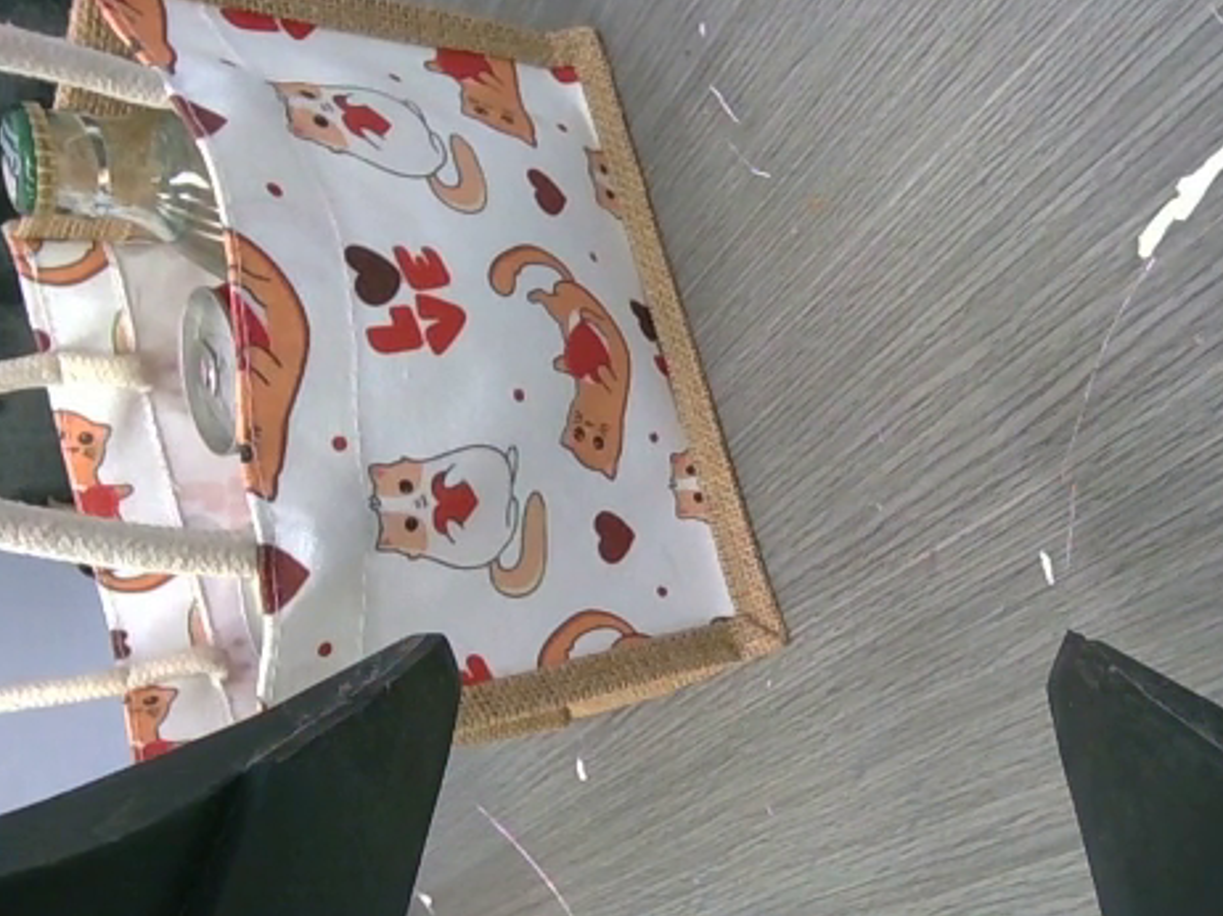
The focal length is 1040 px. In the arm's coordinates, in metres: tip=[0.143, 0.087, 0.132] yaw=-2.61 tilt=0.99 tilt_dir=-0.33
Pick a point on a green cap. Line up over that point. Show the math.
Green cap: at (25, 123)
Going straight down, the gripper lands at: (1146, 541)
Error right in the picture: about -0.216 m
Error up in the picture: about 0.099 m
Picture right, in the arm's axes = (cos(yaw), sin(yaw)) = (cos(-2.61), sin(-2.61)) = (-0.862, -0.507)
Picture up, in the arm's axes = (-sin(yaw), cos(yaw)) = (0.507, -0.862)
Move = error right * picture right + error up * picture up = -0.216 * (-0.862, -0.507) + 0.099 * (0.507, -0.862) = (0.236, 0.024) m
Goal = tip + move = (0.143, 0.087) + (0.236, 0.024) = (0.379, 0.111) m
Length of the move = sqrt(0.236^2 + 0.024^2) = 0.237 m
Lined up before the move (within 0.02 m)? 0.237 >= 0.02, so no
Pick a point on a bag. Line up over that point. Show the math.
Bag: at (483, 459)
Going straight down, the gripper lands at: (1146, 541)
Error right in the picture: about -0.142 m
Error up in the picture: about 0.015 m
Picture right, in the arm's axes = (cos(yaw), sin(yaw)) = (cos(-2.61), sin(-2.61)) = (-0.862, -0.507)
Picture up, in the arm's axes = (-sin(yaw), cos(yaw)) = (0.507, -0.862)
Move = error right * picture right + error up * picture up = -0.142 * (-0.862, -0.507) + 0.015 * (0.507, -0.862) = (0.130, 0.059) m
Goal = tip + move = (0.143, 0.087) + (0.130, 0.059) = (0.273, 0.146) m
Length of the move = sqrt(0.130^2 + 0.059^2) = 0.143 m
Lined up before the move (within 0.02 m)? 0.143 >= 0.02, so no
